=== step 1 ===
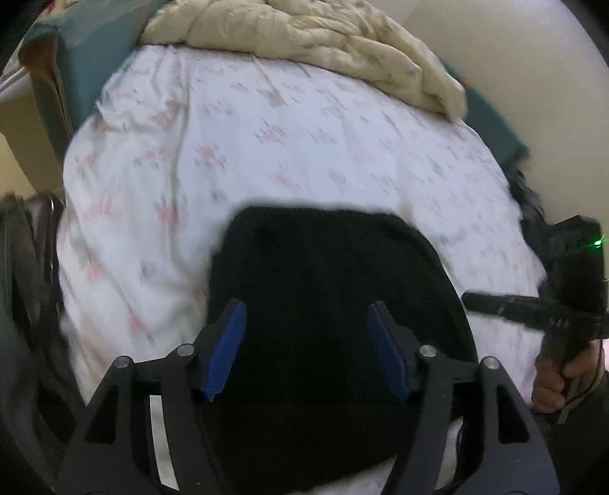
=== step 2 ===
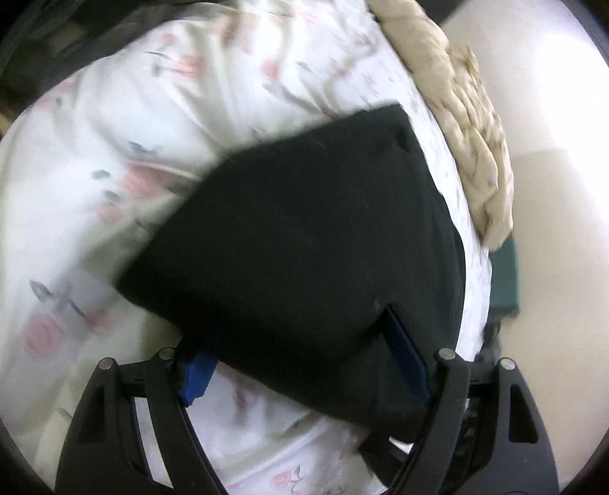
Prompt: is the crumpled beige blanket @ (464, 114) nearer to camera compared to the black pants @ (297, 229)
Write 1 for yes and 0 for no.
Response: 0

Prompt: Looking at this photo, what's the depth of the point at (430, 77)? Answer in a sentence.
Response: I'd say 47.8 cm.

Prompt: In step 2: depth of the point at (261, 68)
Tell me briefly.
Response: Around 11.2 cm.

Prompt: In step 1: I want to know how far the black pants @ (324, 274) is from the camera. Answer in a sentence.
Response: The camera is 20.8 cm from the black pants @ (324, 274).

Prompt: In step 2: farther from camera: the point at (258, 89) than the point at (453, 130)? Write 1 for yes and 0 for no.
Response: 0

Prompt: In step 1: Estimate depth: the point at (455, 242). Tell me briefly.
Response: 37.2 cm.

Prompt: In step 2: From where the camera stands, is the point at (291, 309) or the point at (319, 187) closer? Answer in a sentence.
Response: That would be the point at (291, 309).

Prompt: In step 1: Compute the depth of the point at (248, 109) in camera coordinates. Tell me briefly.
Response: 32.5 cm from the camera.

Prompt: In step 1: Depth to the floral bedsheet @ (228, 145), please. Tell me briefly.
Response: About 27.8 cm.

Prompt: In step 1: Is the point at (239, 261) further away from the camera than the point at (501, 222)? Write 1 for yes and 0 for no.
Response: 0

